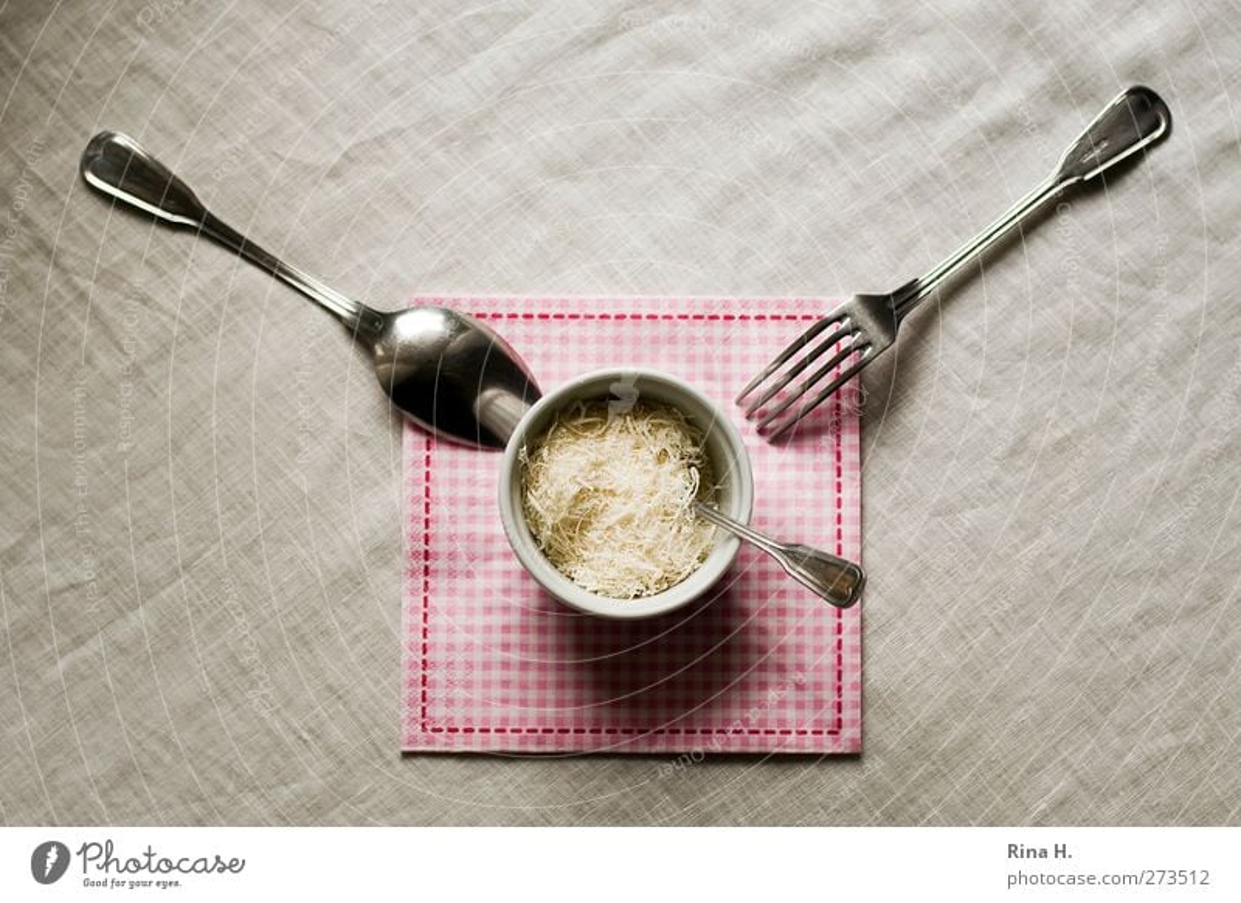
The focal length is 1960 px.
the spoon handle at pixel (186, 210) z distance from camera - 72.8 cm
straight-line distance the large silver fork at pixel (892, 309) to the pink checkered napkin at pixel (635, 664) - 16.1 cm
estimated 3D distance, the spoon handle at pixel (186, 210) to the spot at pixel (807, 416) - 24.2 cm
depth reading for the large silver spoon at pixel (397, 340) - 71.7 cm
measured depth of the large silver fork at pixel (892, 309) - 72.0 cm
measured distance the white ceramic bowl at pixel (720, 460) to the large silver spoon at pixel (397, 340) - 12.8 cm
